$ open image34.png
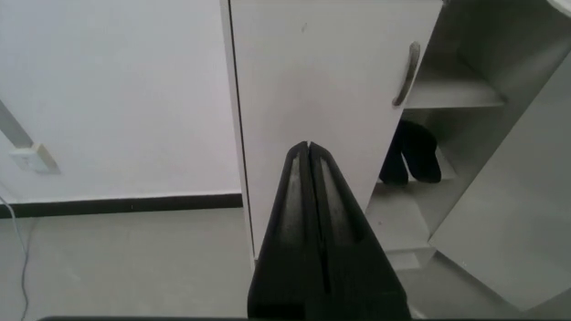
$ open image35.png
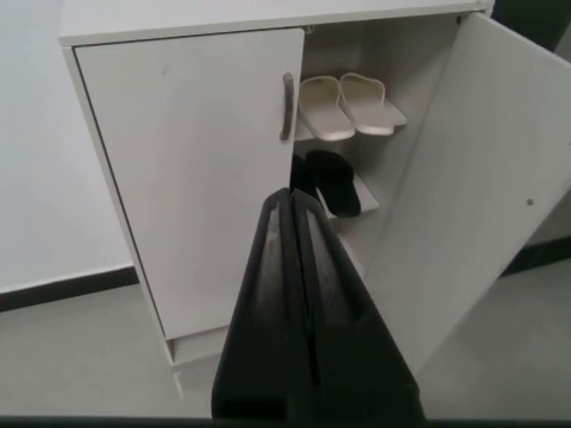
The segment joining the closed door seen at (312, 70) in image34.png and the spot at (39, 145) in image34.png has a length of 78.8 cm.
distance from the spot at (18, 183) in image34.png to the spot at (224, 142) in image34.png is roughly 63.6 cm
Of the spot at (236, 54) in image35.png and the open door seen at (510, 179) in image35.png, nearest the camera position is the spot at (236, 54) in image35.png.
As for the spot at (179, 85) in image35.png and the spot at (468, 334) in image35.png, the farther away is the spot at (468, 334) in image35.png.
